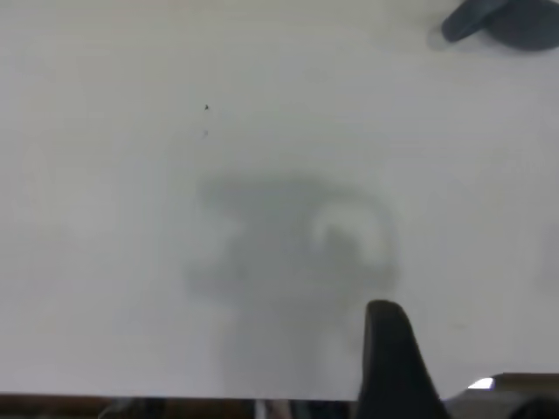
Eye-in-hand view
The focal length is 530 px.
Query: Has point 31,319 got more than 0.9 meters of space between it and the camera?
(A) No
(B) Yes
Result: A
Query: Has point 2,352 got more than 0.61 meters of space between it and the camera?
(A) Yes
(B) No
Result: B
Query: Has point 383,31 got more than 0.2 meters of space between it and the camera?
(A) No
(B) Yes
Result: B
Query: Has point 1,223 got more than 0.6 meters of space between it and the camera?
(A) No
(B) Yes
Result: A
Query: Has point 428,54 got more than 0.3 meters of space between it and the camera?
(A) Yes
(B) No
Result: A
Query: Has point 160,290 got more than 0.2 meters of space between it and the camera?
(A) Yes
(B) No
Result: A
